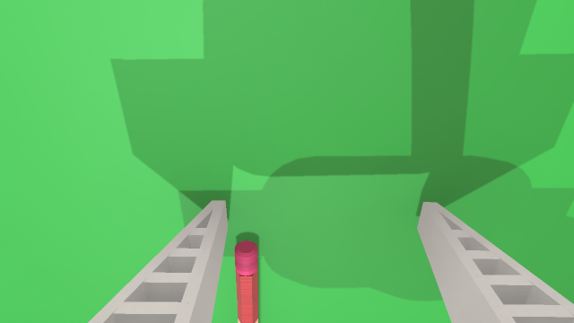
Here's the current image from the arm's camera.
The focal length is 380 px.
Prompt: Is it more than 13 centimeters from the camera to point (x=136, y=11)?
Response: Nope.

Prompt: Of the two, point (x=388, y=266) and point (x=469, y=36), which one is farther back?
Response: point (x=388, y=266)

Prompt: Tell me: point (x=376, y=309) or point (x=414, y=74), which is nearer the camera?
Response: point (x=414, y=74)

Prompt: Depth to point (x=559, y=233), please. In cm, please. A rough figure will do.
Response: 14

